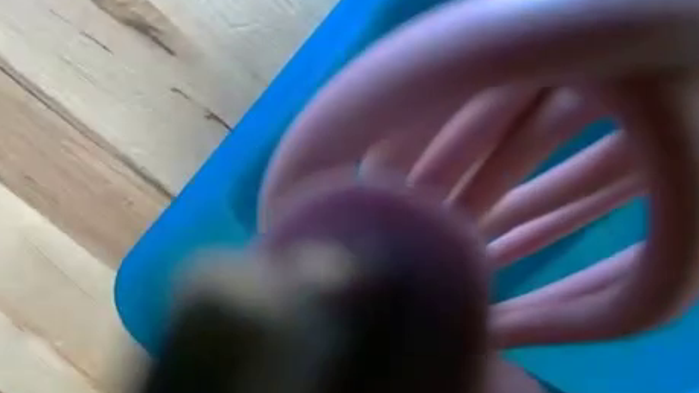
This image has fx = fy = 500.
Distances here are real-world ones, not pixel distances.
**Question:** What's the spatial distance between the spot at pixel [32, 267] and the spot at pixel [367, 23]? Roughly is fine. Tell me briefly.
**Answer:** Best guess: 160 millimeters.

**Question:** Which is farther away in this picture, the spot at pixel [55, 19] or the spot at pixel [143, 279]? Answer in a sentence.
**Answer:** My answer is the spot at pixel [55, 19].

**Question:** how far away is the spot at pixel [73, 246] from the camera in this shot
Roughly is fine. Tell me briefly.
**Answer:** Roughly 185 millimeters.

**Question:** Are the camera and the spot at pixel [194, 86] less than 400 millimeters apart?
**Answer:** yes

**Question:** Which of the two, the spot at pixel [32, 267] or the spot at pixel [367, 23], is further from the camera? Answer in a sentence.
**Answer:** That's the spot at pixel [32, 267].

